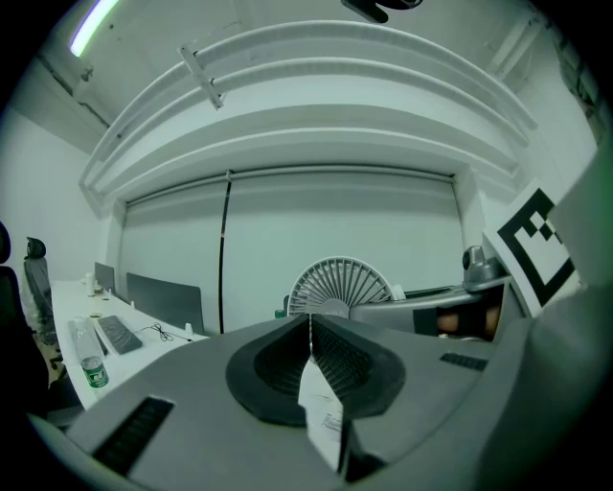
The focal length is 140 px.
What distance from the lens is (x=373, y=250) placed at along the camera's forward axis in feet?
2.674

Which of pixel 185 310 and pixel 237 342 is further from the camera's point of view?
pixel 185 310

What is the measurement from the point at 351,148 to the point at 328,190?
298 millimetres

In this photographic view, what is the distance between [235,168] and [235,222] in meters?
0.411

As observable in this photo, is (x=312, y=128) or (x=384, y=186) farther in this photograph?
(x=384, y=186)

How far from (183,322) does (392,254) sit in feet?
3.997

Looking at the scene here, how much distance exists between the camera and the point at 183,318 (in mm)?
547

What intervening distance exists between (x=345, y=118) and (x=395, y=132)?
0.356m

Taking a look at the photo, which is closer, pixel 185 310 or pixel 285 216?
pixel 185 310

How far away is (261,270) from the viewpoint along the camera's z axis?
2.806 ft

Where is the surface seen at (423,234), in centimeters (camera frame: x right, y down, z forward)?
(75.8, -6.3, 79.8)

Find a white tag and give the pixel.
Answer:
(323,415)

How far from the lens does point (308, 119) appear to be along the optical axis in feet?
2.430

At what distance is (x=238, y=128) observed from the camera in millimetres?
764

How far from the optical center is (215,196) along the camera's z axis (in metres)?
0.963

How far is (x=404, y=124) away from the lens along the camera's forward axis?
67.8 centimetres

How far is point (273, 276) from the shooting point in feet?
2.772

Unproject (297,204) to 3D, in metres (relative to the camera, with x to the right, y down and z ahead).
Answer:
(-0.067, -0.249, 0.893)
